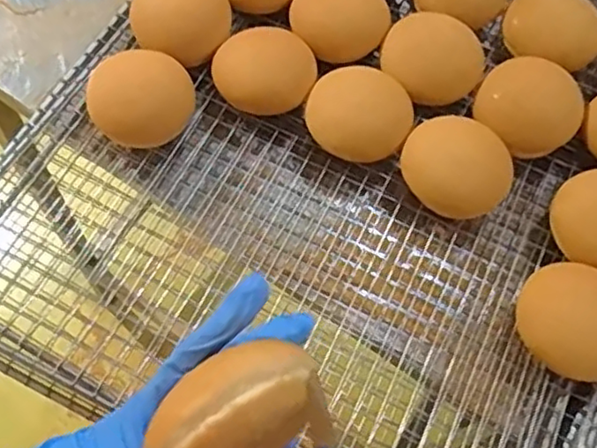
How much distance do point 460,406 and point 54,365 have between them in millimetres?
340

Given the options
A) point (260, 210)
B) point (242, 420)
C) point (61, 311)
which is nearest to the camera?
point (242, 420)

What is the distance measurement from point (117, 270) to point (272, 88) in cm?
22.1

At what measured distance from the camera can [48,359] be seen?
53.3cm

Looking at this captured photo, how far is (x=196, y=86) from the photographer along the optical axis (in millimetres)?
662

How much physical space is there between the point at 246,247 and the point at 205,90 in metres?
0.178

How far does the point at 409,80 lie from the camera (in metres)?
0.656

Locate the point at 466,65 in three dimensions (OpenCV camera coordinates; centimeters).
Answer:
(16.5, -15.7, 66.4)

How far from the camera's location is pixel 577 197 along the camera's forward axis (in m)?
0.592

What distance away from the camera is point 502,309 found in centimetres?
59.4

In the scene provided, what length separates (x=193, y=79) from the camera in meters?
0.658

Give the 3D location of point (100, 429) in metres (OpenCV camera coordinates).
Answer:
(-0.106, 0.110, 0.346)

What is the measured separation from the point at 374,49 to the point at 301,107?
10.3cm

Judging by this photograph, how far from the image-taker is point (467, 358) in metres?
0.576

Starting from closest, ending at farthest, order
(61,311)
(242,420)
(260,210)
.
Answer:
1. (242,420)
2. (61,311)
3. (260,210)

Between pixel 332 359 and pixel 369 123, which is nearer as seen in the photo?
pixel 332 359

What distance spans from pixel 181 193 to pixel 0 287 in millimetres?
180

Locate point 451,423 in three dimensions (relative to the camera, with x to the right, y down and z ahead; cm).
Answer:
(12.6, 16.5, 55.0)

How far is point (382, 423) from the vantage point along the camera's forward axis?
0.543m

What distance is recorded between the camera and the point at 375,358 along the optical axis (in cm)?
56.6

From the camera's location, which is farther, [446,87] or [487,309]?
[446,87]

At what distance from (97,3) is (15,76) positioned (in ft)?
0.395
